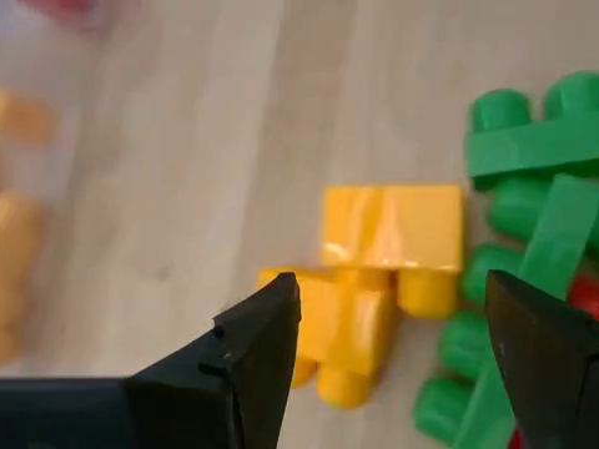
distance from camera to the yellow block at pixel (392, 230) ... 170 millimetres
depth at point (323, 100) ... 231 millimetres
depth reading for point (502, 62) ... 190 millimetres
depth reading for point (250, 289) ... 237 millimetres
